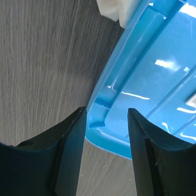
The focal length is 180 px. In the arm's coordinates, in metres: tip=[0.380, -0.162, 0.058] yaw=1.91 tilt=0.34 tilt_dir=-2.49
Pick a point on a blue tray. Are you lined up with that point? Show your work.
Blue tray: pixel (183, 48)
Where the gripper would land: (111, 87)
Gap right in the image ≈ 0.064 m
Gap up in the image ≈ 0.043 m
Image right, in the arm's axes = (cos(yaw), sin(yaw)) = (cos(1.91), sin(1.91)) = (-0.333, 0.943)
Image up, in the arm's axes = (-sin(yaw), cos(yaw)) = (-0.943, -0.333)
Move = gap right × image right + gap up × image up = 0.064 × (-0.333, 0.943) + 0.043 × (-0.943, -0.333) = (-0.062, 0.046) m
Target = tip + move = (0.380, -0.162) + (-0.062, 0.046) = (0.318, -0.116) m
Length of the move = √((-0.062)² + 0.046²) = 0.077 m
Lined up (within 0.02 m)? 0.077 ≥ 0.02, so no
